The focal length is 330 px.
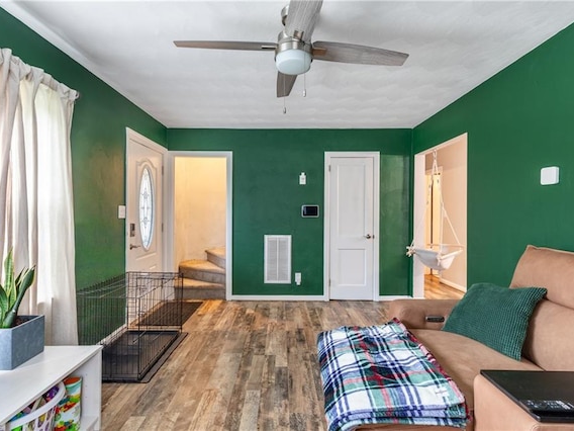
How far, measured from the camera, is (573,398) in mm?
1111

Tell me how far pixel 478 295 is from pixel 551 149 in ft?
3.72

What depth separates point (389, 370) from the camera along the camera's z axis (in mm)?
1608

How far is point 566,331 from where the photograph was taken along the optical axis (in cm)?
163

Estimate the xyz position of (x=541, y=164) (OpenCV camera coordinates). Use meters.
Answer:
(1.82, -0.36, 2.32)

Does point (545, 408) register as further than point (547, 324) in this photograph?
No

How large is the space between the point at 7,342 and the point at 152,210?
286 cm

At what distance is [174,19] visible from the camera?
207 cm

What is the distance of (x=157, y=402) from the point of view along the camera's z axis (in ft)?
7.13

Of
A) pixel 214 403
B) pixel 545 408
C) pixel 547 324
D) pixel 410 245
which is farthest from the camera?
pixel 410 245

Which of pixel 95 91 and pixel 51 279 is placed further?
pixel 95 91

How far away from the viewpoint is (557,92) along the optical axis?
7.12ft

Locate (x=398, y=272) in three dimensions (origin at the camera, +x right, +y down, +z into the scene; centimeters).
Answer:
(162, 83, 473)

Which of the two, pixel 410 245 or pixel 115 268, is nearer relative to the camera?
pixel 115 268

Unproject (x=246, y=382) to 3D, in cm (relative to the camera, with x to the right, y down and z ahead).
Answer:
(-30, 123, 240)

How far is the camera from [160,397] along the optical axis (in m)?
2.23

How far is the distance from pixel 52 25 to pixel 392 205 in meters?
4.16

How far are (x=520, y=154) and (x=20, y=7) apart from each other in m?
3.52

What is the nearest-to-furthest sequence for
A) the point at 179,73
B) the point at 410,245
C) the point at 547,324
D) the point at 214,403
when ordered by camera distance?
1. the point at 547,324
2. the point at 214,403
3. the point at 179,73
4. the point at 410,245

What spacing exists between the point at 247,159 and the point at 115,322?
2621 mm

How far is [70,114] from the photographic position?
241cm

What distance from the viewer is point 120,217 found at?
134 inches

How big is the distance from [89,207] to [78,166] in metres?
0.37
